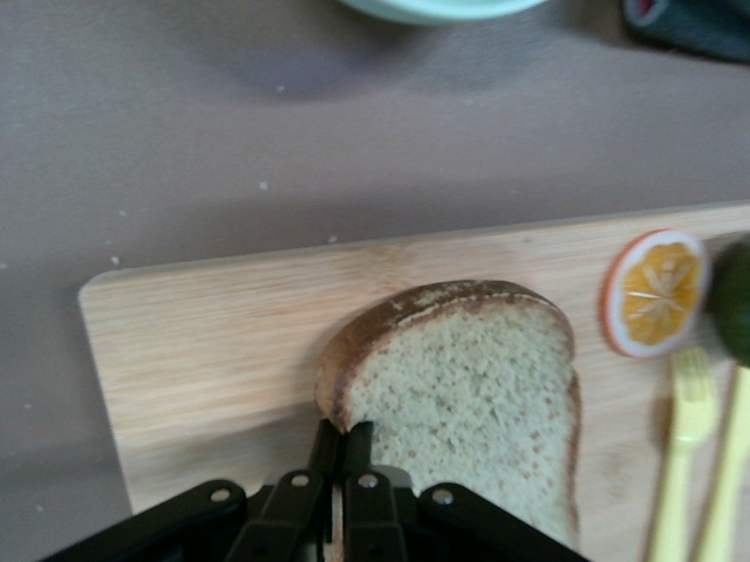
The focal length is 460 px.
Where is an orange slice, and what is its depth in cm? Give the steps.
Pixel: (660, 275)
Edge pixels: (631, 355), (676, 231)
Size in pixels = √((676 − 631)² + (355 − 231)²) = 132 px
Actual size ≈ 5.8 cm
Depth = focal length × actual size / size in pixels = 460 × 5.8 / 132 = 20.2 cm
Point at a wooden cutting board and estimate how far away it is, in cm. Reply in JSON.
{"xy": [206, 348], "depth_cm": 15.3}
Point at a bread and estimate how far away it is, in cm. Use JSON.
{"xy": [459, 371], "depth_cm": 16.1}
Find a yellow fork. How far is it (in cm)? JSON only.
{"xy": [696, 403], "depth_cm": 21.5}
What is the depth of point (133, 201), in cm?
14.9
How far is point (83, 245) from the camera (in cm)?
14.7
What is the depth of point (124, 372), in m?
0.147
